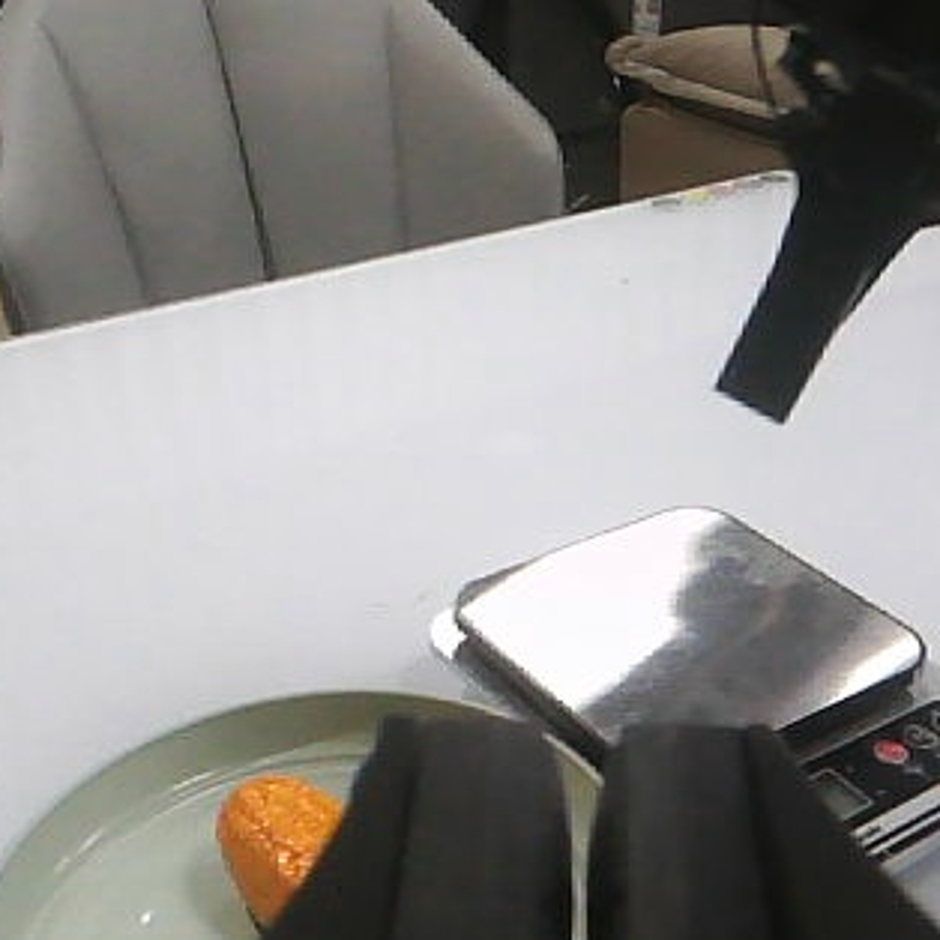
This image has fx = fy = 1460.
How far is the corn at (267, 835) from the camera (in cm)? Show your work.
Actual size ≈ 3.6 cm
Opposite edges: (234, 884), (305, 783)
Apparent size = √((305 - 234)² + (884 - 783)²) = 123 px
Depth = focal length × actual size / apparent size = 1460 × 3.6 / 123 = 42.7 cm
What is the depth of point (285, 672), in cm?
58.4
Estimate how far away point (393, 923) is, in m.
0.09
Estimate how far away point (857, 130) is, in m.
0.35
